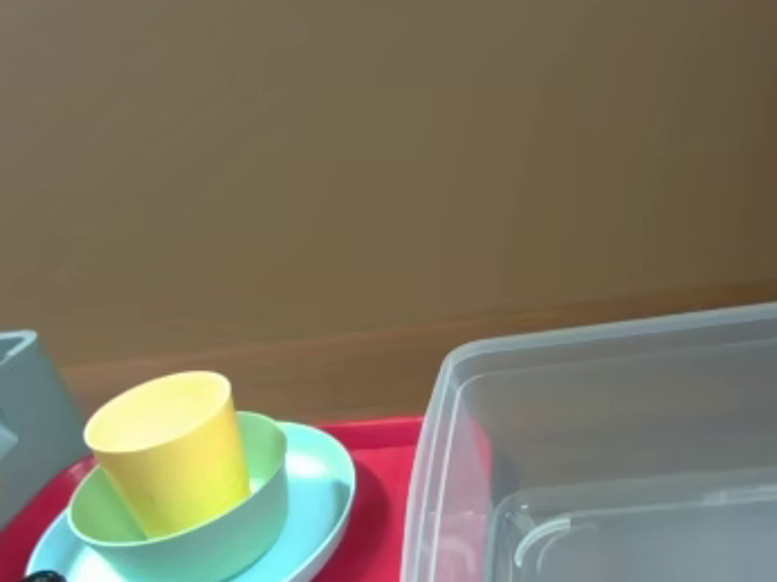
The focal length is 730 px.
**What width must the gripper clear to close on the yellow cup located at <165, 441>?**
My estimate is 6.4 cm.

